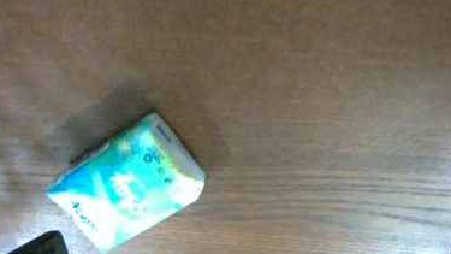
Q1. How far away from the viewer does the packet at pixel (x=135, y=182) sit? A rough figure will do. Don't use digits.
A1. twenty-one centimetres

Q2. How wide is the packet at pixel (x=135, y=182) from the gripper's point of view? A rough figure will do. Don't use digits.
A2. five centimetres

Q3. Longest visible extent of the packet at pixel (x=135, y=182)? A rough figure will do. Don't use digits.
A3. eight centimetres

